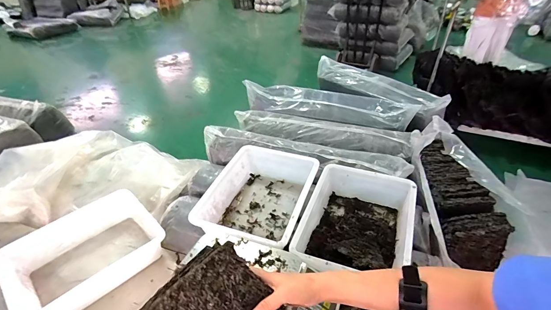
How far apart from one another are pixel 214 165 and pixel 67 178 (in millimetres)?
548

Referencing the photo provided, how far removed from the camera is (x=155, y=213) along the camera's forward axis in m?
1.06

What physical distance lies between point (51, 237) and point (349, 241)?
2.870 feet

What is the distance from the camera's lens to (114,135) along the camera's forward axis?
133.5 centimetres

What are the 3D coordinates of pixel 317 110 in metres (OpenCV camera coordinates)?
(0.191, -0.200, 1.330)

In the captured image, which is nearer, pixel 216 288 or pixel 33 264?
pixel 216 288

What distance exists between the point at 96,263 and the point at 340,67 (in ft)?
4.70

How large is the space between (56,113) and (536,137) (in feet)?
9.57

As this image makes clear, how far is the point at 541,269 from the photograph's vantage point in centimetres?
29.2

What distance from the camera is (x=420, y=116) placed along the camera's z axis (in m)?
1.25

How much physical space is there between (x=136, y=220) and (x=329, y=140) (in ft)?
2.46

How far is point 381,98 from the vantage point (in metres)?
1.37

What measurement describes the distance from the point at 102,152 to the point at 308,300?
1.18 metres

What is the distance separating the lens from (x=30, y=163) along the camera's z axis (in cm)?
112.6

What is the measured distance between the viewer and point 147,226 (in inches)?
37.96

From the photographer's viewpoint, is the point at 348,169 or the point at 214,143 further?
the point at 214,143

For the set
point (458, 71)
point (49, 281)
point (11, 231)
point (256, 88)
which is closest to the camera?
point (49, 281)

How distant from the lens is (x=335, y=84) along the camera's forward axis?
64.52 inches

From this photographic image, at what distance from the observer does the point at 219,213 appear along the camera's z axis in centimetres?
90.2

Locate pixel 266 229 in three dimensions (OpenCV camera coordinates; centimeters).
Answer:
(-2.5, 22.0, 86.5)

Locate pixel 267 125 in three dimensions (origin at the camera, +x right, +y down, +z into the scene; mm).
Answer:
(-31, -129, 1313)

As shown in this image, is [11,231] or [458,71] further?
[458,71]

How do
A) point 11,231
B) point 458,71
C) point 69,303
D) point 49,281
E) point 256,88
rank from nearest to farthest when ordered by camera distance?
point 69,303, point 49,281, point 11,231, point 256,88, point 458,71
